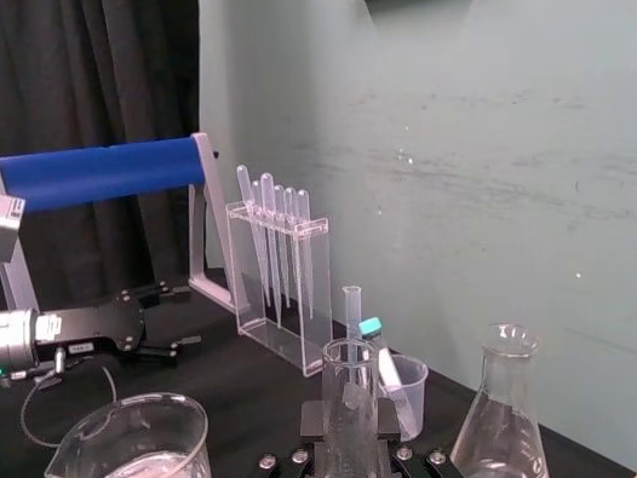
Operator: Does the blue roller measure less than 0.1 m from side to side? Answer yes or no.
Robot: Yes
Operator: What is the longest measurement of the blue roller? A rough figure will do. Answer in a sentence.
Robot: The real-world length of the blue roller comes to approximately 0.25 m.
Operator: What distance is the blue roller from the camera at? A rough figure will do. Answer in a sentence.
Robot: The z-distance from the camera to the blue roller is 0.59 m.
